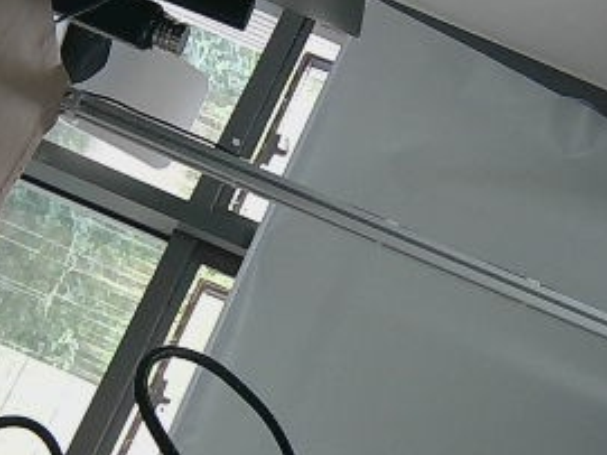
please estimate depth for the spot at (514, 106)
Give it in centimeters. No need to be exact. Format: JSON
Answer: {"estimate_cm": 260}
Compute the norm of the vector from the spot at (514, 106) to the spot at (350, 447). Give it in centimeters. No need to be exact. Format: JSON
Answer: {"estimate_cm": 95}
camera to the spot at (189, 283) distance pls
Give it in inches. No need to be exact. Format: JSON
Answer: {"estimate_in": 96}
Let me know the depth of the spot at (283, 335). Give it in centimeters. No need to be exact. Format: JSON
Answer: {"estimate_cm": 233}
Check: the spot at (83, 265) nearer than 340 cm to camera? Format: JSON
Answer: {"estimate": true}
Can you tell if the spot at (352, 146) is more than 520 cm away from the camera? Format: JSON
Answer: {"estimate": false}
